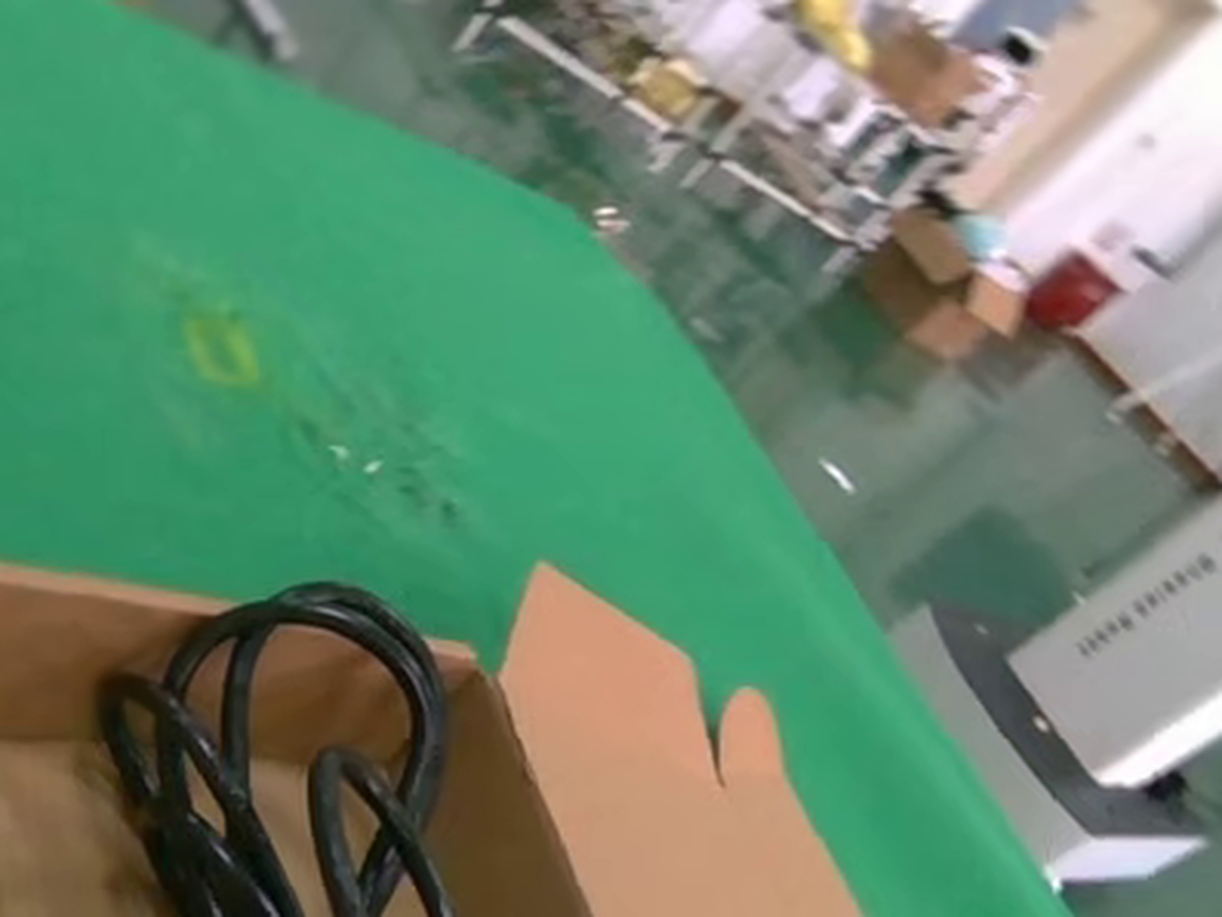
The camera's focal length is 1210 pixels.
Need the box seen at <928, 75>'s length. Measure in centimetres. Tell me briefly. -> around 43 cm
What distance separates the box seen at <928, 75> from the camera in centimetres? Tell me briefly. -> Maybe 482 cm.
